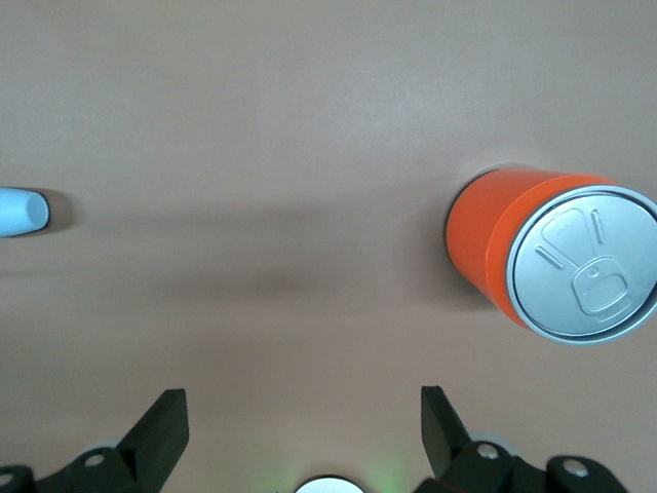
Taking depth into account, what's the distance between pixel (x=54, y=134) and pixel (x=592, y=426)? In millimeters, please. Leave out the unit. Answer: 968
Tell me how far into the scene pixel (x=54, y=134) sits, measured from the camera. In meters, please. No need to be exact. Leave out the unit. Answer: 0.57
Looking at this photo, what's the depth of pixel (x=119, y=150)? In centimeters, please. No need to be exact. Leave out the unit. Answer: 58
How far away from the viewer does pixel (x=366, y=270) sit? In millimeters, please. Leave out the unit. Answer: 610
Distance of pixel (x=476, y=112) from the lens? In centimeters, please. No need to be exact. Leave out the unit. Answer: 55
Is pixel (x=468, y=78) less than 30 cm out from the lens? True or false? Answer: False.
